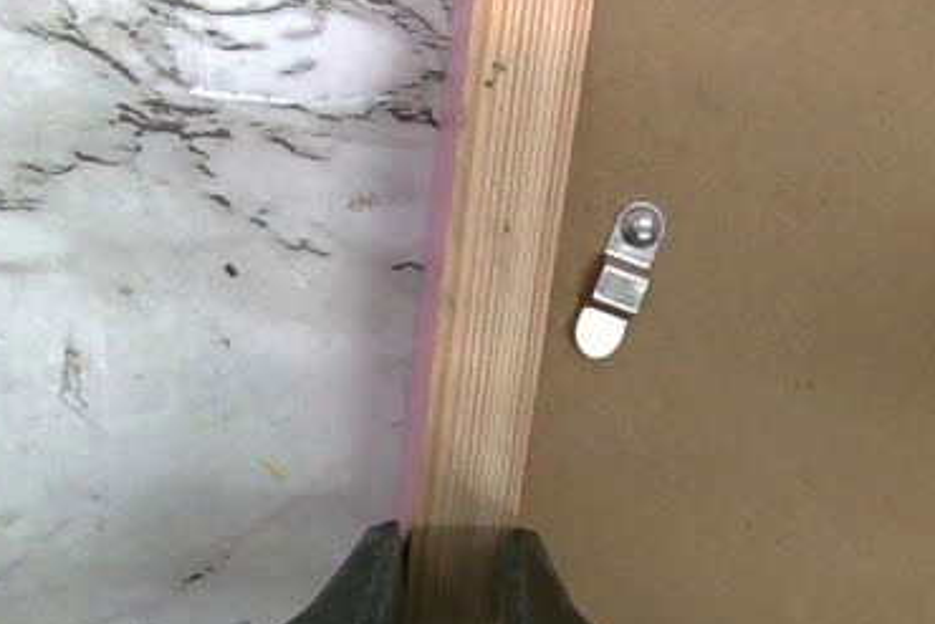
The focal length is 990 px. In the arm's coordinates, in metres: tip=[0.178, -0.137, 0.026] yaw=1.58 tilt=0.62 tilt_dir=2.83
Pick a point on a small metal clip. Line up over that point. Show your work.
Small metal clip: pixel (640, 226)
Spot straight below the gripper: (456, 552)
Error right in the picture ≈ 0.030 m
Error up in the picture ≈ 0.047 m
Picture right, in the arm's axes = (cos(yaw), sin(yaw)) = (cos(1.58), sin(1.58)) = (-0.009, 1.000)
Picture up, in the arm's axes = (-sin(yaw), cos(yaw)) = (-1.000, -0.009)
Move = error right * picture right + error up * picture up = 0.030 * (-0.009, 1.000) + 0.047 * (-1.000, -0.009) = (-0.047, 0.030) m
Target = tip + move = (0.178, -0.137) + (-0.047, 0.030) = (0.131, -0.107) m
Length of the move = sqrt((-0.047)^2 + 0.030^2) = 0.056 m
Lined up before the move (within 0.02 m)? 0.056 >= 0.02, so no
